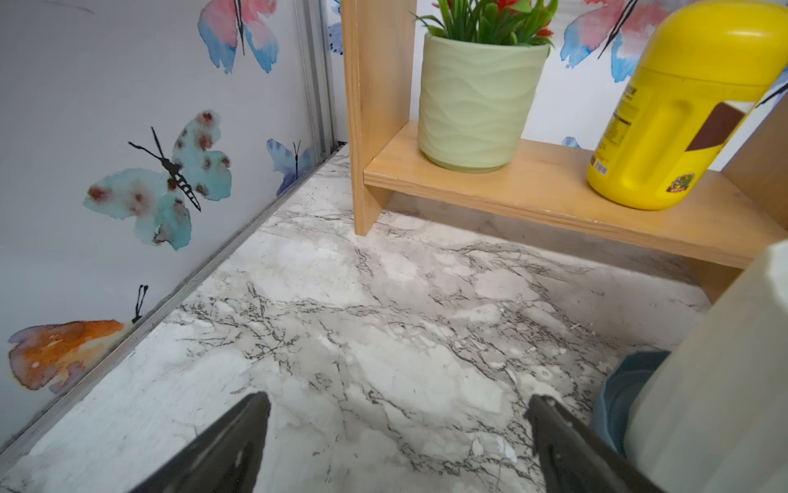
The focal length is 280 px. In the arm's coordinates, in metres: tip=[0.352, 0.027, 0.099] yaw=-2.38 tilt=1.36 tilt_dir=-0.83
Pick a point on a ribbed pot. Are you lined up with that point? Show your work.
Ribbed pot: at (704, 383)
Where the gripper would land if lowered straight down: (389, 485)
Offset right in the image ≈ 0.127 m
Offset up in the image ≈ 0.013 m
Image right, in the arm's axes = (cos(yaw), sin(yaw)) = (cos(-2.38), sin(-2.38)) = (-0.724, -0.690)
Image up, in the arm's axes = (-sin(yaw), cos(yaw)) = (0.690, -0.724)
Move = offset right × image right + offset up × image up = 0.127 × (-0.724, -0.690) + 0.013 × (0.690, -0.724) = (-0.083, -0.097) m
New position = tip + move = (0.352, 0.027) + (-0.083, -0.097) = (0.269, -0.070) m
Distance to move = √((-0.083)² + (-0.097)²) = 0.128 m
Lined up (within 0.02 m)? 0.128 ≥ 0.02, so no
